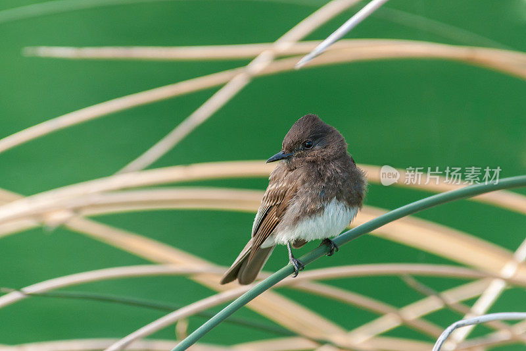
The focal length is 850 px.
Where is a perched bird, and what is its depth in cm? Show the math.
Location: (302, 197)
Edge pixels: (248, 283), (340, 134)
Apparent size = √((340 - 248)² + (283 - 134)²) = 175 px
Physical size ≈ 14.0 cm
Depth = focal length × physical size / apparent size = 850 × 14.0 / 175 = 68.0 cm
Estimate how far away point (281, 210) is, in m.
0.689
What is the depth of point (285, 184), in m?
0.693
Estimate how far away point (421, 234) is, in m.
0.809
